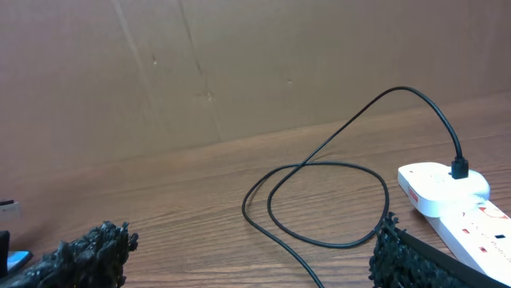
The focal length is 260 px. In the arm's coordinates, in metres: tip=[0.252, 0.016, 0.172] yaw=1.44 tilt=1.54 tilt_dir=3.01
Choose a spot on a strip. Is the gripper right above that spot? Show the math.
Strip: pixel (471, 216)
Going straight down, the gripper lands: below the image
Error right in the image ≈ 0.195 m
Error up in the image ≈ 0.136 m
Image right, in the arm's axes = (cos(yaw), sin(yaw)) = (cos(1.44), sin(1.44)) = (0.130, 0.991)
Image up, in the arm's axes = (-sin(yaw), cos(yaw)) = (-0.991, 0.130)
Move = error right × image right + error up × image up = 0.195 × (0.130, 0.991) + 0.136 × (-0.991, 0.130) = (-0.109, 0.211) m
Target = tip + move = (0.252, 0.016) + (-0.109, 0.211) = (0.143, 0.227) m
Length of the move = √((-0.109)² + 0.211²) = 0.237 m
Lined up (within 0.02 m)? 0.237 ≥ 0.02, so no
